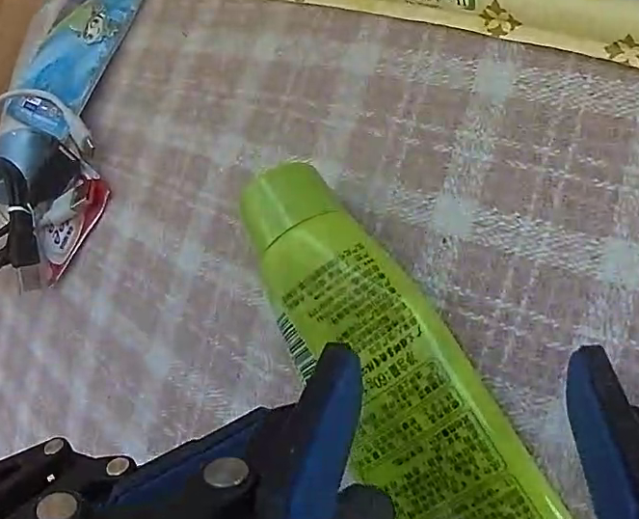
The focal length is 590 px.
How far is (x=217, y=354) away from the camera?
188 millimetres

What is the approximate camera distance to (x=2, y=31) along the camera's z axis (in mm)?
354

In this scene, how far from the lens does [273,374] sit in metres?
0.173

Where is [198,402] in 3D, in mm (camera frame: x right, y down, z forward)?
(-41, 47, 191)

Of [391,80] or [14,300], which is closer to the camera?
[391,80]

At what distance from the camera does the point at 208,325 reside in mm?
193

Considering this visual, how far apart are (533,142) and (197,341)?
0.124 m

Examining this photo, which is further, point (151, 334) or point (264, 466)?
point (151, 334)

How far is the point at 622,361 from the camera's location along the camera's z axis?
0.116 metres

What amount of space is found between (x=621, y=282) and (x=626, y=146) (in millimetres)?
32

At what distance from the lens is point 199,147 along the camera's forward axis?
0.213 m

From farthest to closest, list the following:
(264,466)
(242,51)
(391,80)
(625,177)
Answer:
(242,51) → (391,80) → (625,177) → (264,466)

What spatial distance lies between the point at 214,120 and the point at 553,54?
12.3 centimetres

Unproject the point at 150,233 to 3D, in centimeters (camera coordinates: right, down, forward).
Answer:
(-6.5, -0.9, 22.1)

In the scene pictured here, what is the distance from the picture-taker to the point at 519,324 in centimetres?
13.1

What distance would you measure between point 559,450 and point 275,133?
127 mm

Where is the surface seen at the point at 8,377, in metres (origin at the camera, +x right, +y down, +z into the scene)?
(-0.172, 0.065, 0.287)

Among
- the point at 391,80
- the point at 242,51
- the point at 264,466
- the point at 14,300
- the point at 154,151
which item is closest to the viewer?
the point at 264,466

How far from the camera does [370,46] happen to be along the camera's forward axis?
0.172m

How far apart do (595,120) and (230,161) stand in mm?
120

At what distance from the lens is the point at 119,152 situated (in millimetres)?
246

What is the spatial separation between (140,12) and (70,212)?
99 mm

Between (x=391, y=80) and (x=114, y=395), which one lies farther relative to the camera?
(x=114, y=395)
